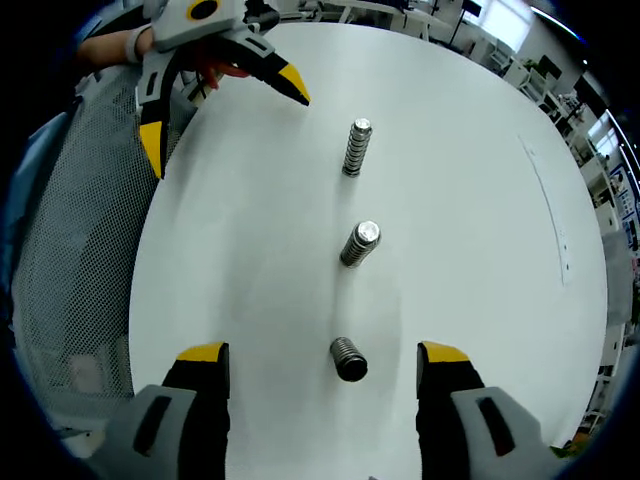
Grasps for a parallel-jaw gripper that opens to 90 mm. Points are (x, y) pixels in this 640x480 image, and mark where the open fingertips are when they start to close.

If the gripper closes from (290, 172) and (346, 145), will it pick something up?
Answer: No

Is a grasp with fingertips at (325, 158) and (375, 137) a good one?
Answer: Yes

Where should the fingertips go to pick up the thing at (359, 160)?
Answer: [[333, 145], [378, 156]]

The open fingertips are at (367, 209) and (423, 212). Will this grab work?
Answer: No

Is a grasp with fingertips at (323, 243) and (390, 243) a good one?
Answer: Yes

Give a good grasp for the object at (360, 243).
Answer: [[333, 233], [381, 265]]

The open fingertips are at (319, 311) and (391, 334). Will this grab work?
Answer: No

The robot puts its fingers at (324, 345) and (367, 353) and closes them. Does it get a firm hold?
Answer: Yes

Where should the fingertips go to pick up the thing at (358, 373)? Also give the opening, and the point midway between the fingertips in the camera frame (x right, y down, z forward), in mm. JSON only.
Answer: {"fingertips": [[317, 369], [371, 340]], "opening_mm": 38, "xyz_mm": [13, 66, 118]}

